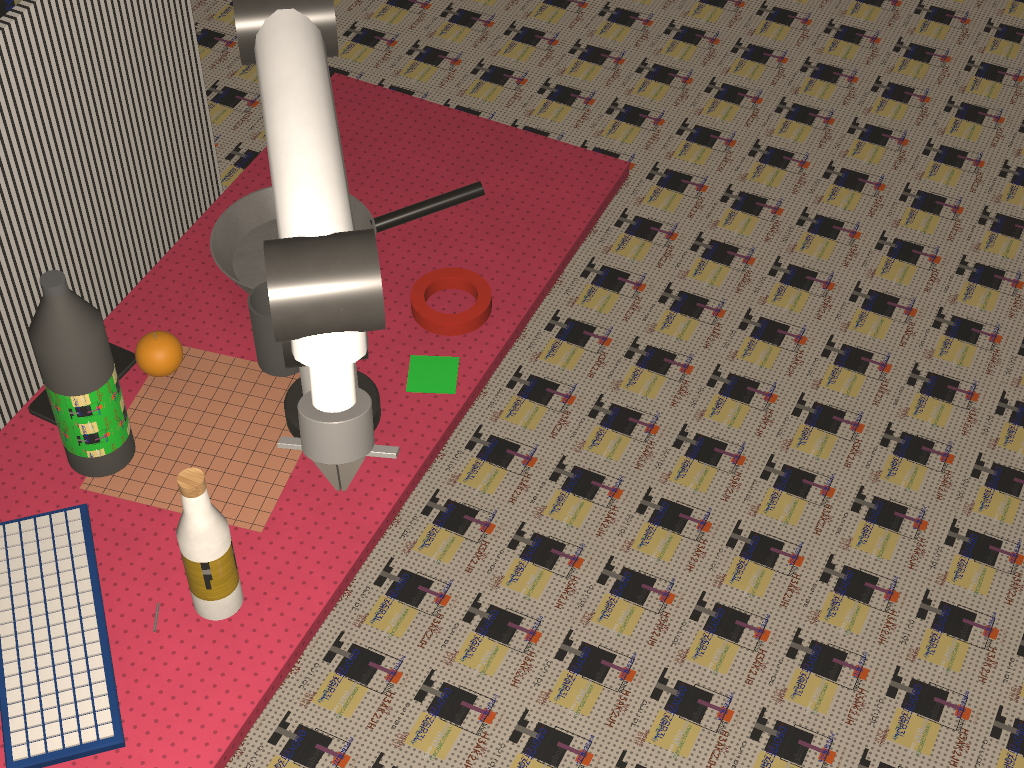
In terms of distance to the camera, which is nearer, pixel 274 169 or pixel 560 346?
pixel 274 169

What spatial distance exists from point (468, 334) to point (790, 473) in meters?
1.090

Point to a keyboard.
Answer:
(54, 643)

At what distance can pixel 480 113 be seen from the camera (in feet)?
12.897

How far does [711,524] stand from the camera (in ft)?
10.094

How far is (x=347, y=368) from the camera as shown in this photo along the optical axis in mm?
1582

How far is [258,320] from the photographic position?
2.158 metres

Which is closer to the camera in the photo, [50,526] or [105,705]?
[105,705]

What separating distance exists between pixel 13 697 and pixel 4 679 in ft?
0.101

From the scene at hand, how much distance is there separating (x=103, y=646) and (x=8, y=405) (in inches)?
33.96

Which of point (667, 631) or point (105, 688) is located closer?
point (105, 688)

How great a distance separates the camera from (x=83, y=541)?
201.8 cm

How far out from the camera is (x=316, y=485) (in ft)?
6.887

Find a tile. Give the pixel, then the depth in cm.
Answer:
(432,374), 222.9 cm

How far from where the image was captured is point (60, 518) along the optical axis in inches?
80.37

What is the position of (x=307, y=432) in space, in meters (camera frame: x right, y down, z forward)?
(-0.201, 0.048, 1.605)

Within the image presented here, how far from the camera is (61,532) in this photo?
2.026 metres

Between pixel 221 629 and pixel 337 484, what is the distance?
381 mm

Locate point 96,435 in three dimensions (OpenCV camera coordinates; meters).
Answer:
(-0.522, 0.065, 2.051)
